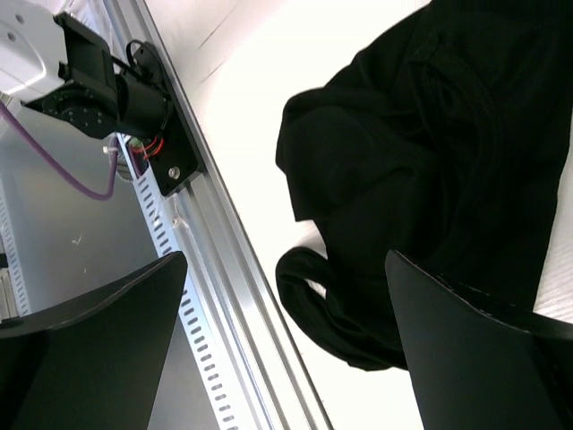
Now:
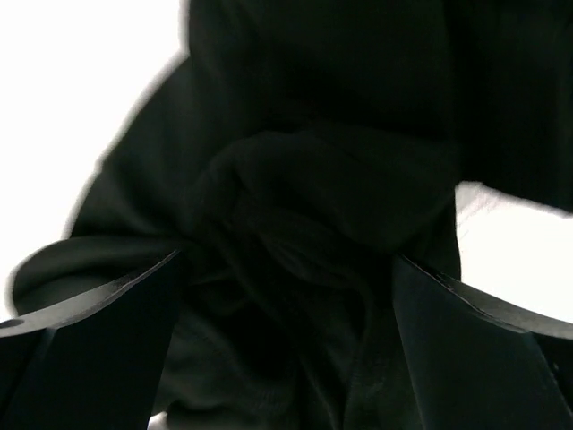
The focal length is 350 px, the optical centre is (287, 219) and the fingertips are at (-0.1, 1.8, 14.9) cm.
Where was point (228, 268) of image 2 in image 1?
[413, 105]
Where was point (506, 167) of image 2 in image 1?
out of view
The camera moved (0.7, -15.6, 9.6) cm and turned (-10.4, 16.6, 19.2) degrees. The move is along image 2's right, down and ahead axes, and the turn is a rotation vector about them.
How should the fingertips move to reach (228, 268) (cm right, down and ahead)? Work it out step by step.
Same point in image 1: (413, 105)
Lens distortion: small
Without the rotation = (413, 105) rotated by (10.4, -16.6, -19.2) degrees = (258, 17)
Parallax in y = 17 − 268 = -251 px
Pixels from centre = 17 − 219 = -202 px
Depth = (focal length × move down − pixels from centre × move ahead) ÷ parallax = (350 × (-15.6) − (-202) × 9.6) ÷ (-251) = (-5460 − (-1939.2)) ÷ (-251) = -3520.8 ÷ (-251) = 14.0 cm
Right of the camera = (x − centre x) × depth ÷ focal length = (228 − 287) × 14.0 ÷ 350 = -2.4 cm
Down from the camera = (y − centre y) × depth ÷ focal length = (268 − 219) × 14.0 ÷ 350 = 2.0 cm
Offset = (right, down, depth) − fingertips = (-2.4, 2.0, 14.0) − (-0.1, 1.8, 14.9) = (-2.3, 0.2, -0.9) cm
Between the fingers? maybe
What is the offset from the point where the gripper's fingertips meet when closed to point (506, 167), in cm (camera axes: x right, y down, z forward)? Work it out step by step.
Same point in image 1: out of view, so can't triangulate
Depth ≈ 13.6 cm
Right of the camera = (x − centre x) × depth ÷ focal length = (506 − 287) × 13.6 ÷ 350 = 8.5 cm
Down from the camera = (y − centre y) × depth ÷ focal length = (167 − 219) × 13.6 ÷ 350 = -2.0 cm
Offset = (right, down, depth) − fingertips = (8.5, -2.0, 13.6) − (-0.1, 1.8, 14.9) = (8.6, -3.8, -1.3) cm
Between the fingers? no
